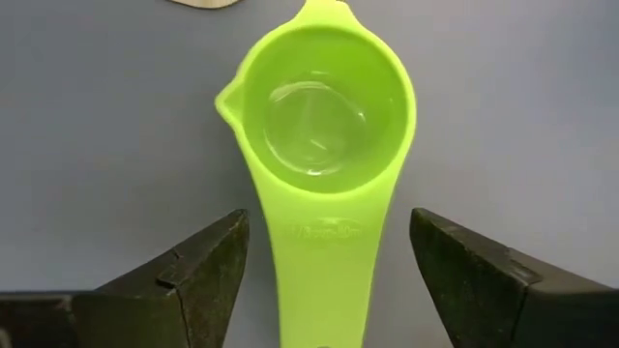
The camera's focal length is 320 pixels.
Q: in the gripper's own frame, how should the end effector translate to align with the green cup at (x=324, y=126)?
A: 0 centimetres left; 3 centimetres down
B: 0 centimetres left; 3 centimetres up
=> B
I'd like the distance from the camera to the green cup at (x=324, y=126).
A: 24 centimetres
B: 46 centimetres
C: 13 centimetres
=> C
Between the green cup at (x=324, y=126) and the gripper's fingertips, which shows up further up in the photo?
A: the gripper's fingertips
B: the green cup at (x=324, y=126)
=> B
